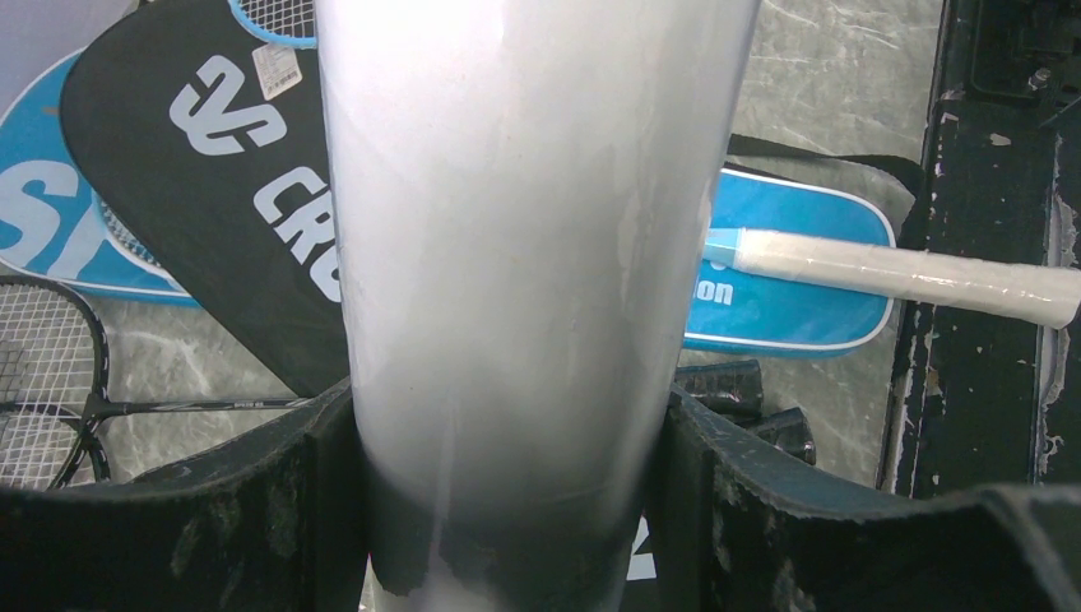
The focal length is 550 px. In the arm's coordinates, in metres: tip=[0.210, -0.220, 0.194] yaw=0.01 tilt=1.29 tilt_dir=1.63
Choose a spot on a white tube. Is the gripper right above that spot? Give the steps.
White tube: at (530, 114)
Spot straight below the gripper: (516, 374)
Offset right in the picture ≈ 0.019 m
Offset up in the picture ≈ 0.003 m
Picture right, in the arm's axes = (cos(yaw), sin(yaw)) = (cos(0.01), sin(0.01)) = (1.000, 0.010)
Picture up, in the arm's axes = (-sin(yaw), cos(yaw)) = (-0.010, 1.000)
Move = offset right × picture right + offset up × picture up = 0.019 × (1.000, 0.010) + 0.003 × (-0.010, 1.000) = (0.019, 0.003) m
Target = tip + move = (0.210, -0.220) + (0.019, 0.003) = (0.229, -0.217) m
Distance to move = √(0.019² + 0.003²) = 0.019 m
Lined up (within 0.02 m)? 0.019 < 0.02, so yes
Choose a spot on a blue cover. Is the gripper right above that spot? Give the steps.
Blue cover: at (760, 315)
Spot straight below the gripper: (516, 374)
Offset right in the picture ≈ 0.108 m
Offset up in the picture ≈ 0.078 m
Picture right, in the arm's axes = (cos(yaw), sin(yaw)) = (cos(0.01), sin(0.01)) = (1.000, 0.010)
Picture up, in the arm's axes = (-sin(yaw), cos(yaw)) = (-0.010, 1.000)
Move = offset right × picture right + offset up × picture up = 0.108 × (1.000, 0.010) + 0.078 × (-0.010, 1.000) = (0.107, 0.079) m
Target = tip + move = (0.210, -0.220) + (0.107, 0.079) = (0.317, -0.141) m
Distance to move = √(0.107² + 0.079²) = 0.133 m
Lined up (within 0.02 m)? 0.133 ≥ 0.02, so no
